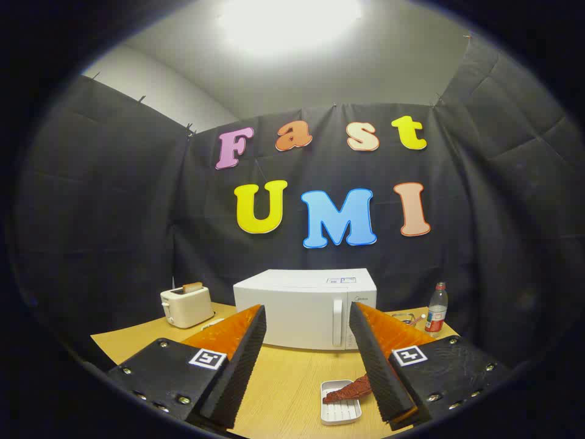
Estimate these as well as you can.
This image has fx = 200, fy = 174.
Which is nearer to the camera, would you say: the spot at (301, 237) or the cream toaster at pixel (186, 306)? Between the cream toaster at pixel (186, 306) and the spot at (301, 237), the nearer to the camera turns out to be the cream toaster at pixel (186, 306).
Which is nearer to the camera, would you say: the white microwave at pixel (305, 308) or the spot at (186, 347)? Between the spot at (186, 347) and the white microwave at pixel (305, 308), the nearer to the camera turns out to be the spot at (186, 347).
Which is nearer to the camera, would you say: the spot at (338, 347) or the spot at (306, 211)? Between the spot at (306, 211) and the spot at (338, 347), the nearer to the camera turns out to be the spot at (338, 347).
